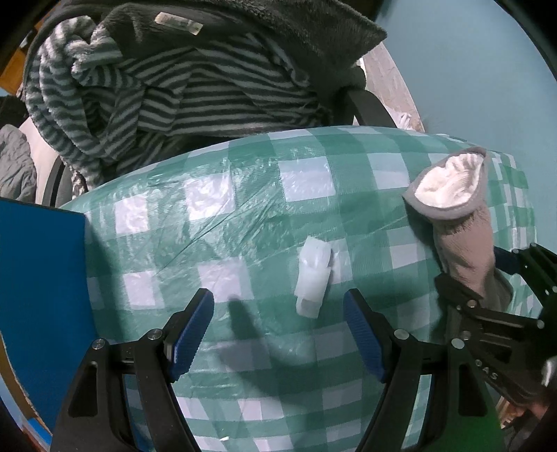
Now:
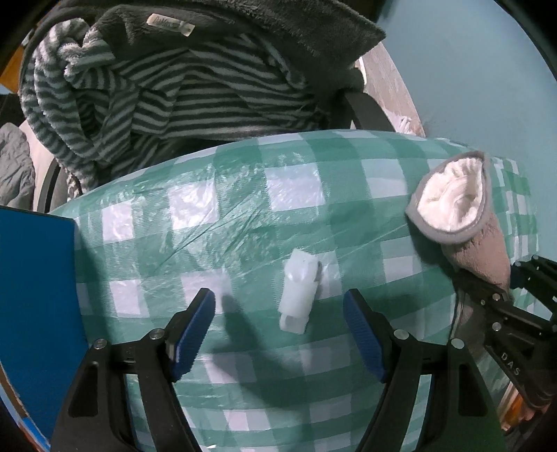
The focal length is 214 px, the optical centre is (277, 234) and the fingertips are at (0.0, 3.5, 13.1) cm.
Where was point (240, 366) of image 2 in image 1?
[256, 353]
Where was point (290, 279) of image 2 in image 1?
[305, 265]
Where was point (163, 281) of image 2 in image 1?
[179, 271]
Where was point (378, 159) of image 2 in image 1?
[382, 153]
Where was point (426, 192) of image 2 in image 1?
[425, 182]
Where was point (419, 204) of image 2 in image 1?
[416, 191]
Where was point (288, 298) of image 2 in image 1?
[303, 282]
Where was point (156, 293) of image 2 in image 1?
[172, 283]
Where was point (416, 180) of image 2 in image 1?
[417, 173]
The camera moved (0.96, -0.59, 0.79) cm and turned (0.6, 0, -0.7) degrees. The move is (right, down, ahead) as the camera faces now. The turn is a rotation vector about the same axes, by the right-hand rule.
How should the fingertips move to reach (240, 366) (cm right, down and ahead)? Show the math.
Same point in image 1: (256, 353)
Lens distortion: too large to triangulate
Estimated depth ≈ 13.0 cm
Right of the camera ≈ -2.6 cm
Down from the camera ≈ 9.5 cm
From the fingertips = (right, down, depth) − fingertips = (-2.6, 9.5, 13.0) − (0.0, 3.5, 13.1) = (-2.6, 6.0, -0.1) cm
Would the fingertips close on that exact spot? no
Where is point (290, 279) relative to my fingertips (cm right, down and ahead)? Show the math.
Same point in image 1: (305, 265)
Lens distortion: small
With the camera's turn undone = (305, 265) rotated by (-0.6, 0, 0.7) degrees = (305, 268)
Parallax in x = 305 − 290 = 15 px
Pixels from centre = 305 − 277 = 28 px
Depth = (focal length × move right − pixels from centre × move ahead) / parallax = (214 × 0.96 − 28 × 0.79) / 15 = (205.44 − 22.12) / 15 = 183.32 / 15 = 12.2 cm
Right of the camera = (x − centre x) × depth / focal length = (290 − 277) × 12.2 / 214 = 0.7 cm
Down from the camera = (y − centre y) × depth / focal length = (279 − 234) × 12.2 / 214 = 2.6 cm
From the fingertips = (right, down, depth) − fingertips = (0.7, 2.6, 12.2) − (0.0, 3.5, 13.1) = (0.7, -0.9, -0.9) cm
Would the fingertips close on that exact spot? maybe
